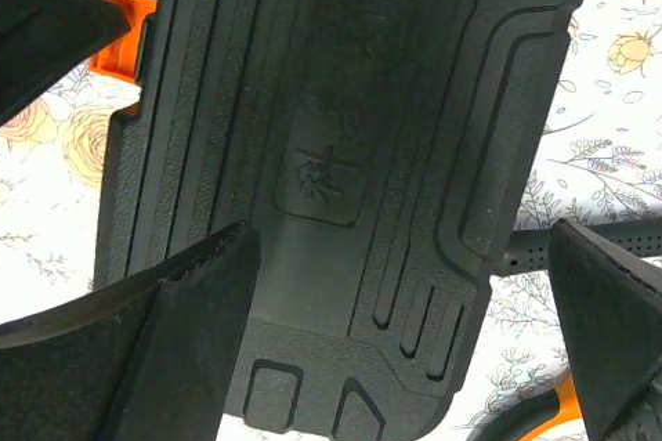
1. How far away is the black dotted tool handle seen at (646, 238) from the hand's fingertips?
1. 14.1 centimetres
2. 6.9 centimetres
1. 14.1 centimetres
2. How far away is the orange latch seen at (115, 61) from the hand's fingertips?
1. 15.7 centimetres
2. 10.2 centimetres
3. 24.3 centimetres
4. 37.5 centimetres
1. 15.7 centimetres
